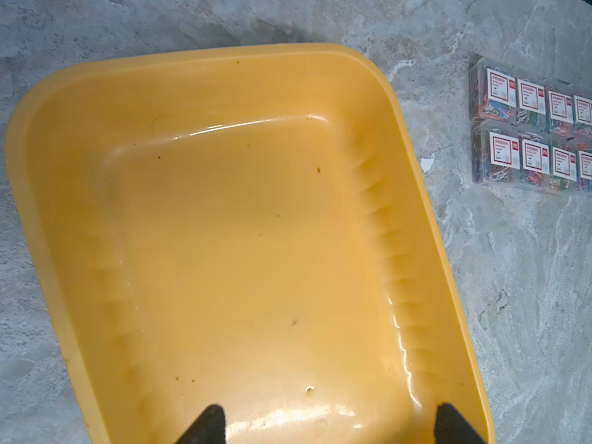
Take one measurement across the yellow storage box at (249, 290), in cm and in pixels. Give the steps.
True size ≈ 25.4 cm
Endpoints: (60, 347), (439, 233)
Size in the image = √((439 - 60)² + (347 - 233)²) = 396 px
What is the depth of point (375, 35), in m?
0.335
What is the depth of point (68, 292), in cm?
16.4
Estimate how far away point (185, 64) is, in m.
0.199
